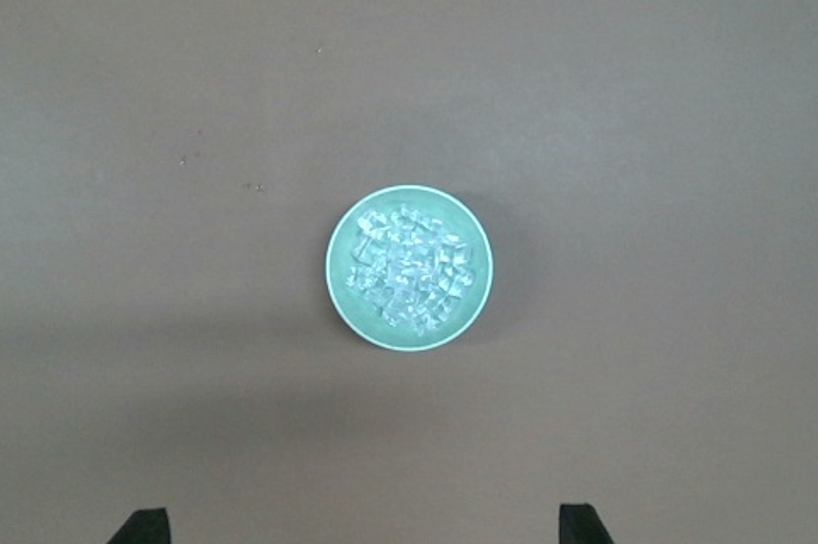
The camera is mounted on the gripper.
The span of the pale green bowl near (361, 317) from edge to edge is 135 mm.
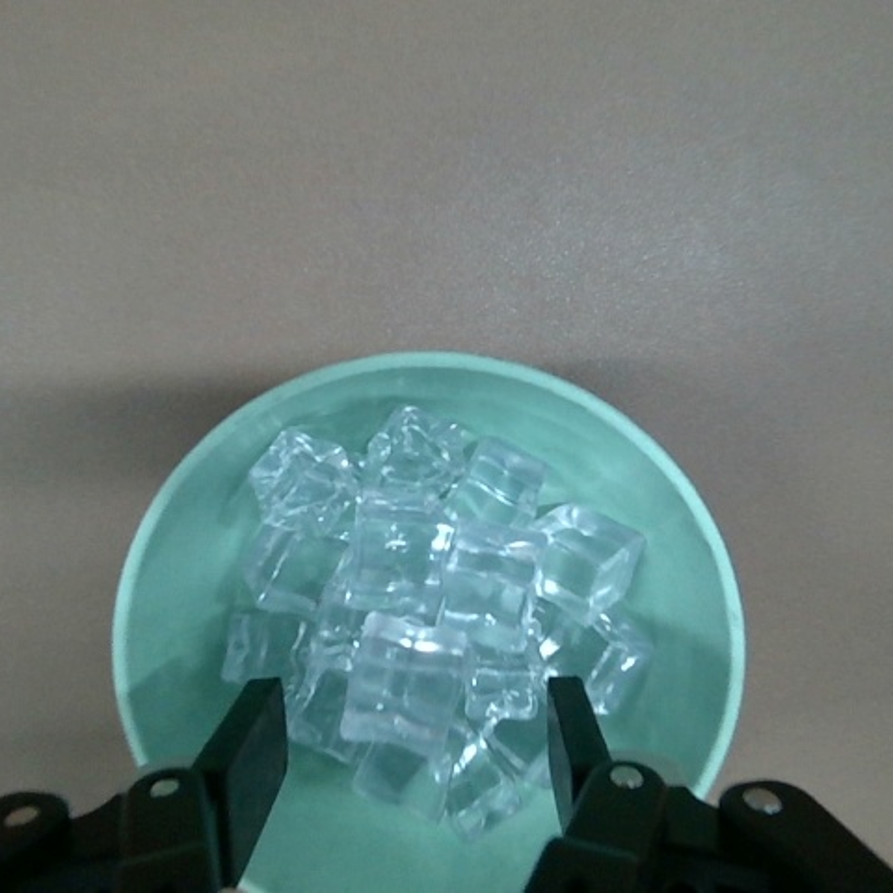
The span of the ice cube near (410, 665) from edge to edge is 29 mm.
